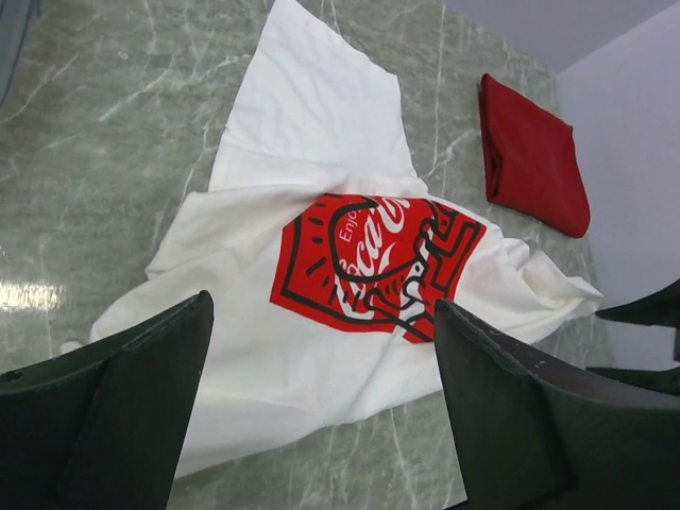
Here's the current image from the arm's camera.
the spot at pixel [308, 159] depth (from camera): 436 mm.
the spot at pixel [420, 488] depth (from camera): 424 mm.
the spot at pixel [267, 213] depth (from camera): 391 mm.
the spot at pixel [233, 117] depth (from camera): 396 mm.
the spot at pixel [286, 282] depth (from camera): 345 mm.
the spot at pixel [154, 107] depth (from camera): 355 mm.
